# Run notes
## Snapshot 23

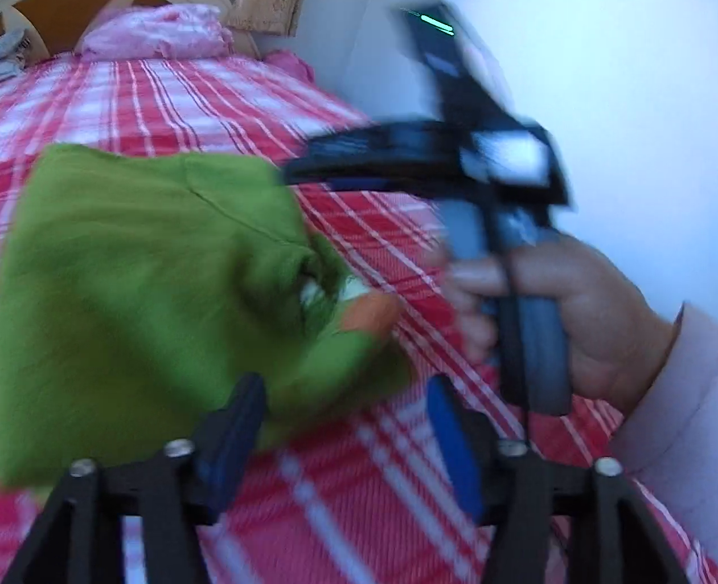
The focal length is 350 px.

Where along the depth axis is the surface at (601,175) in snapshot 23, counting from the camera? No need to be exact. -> approximately 0.92 m
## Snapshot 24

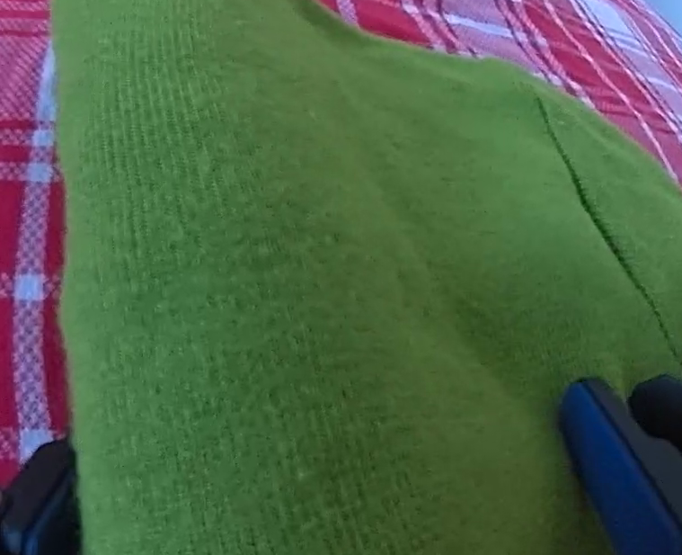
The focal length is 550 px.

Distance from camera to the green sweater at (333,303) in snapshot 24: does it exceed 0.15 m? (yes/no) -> no
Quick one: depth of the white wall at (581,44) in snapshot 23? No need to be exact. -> approximately 0.80 m
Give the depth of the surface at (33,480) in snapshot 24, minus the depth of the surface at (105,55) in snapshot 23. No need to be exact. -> -0.59 m
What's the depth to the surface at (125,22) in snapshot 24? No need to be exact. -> approximately 0.10 m
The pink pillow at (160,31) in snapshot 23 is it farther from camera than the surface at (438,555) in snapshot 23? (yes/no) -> yes
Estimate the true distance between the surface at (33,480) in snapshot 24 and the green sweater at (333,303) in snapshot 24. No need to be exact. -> approximately 0.06 m
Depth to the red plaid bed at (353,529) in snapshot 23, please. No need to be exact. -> approximately 0.13 m
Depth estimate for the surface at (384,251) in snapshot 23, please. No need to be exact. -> approximately 0.31 m
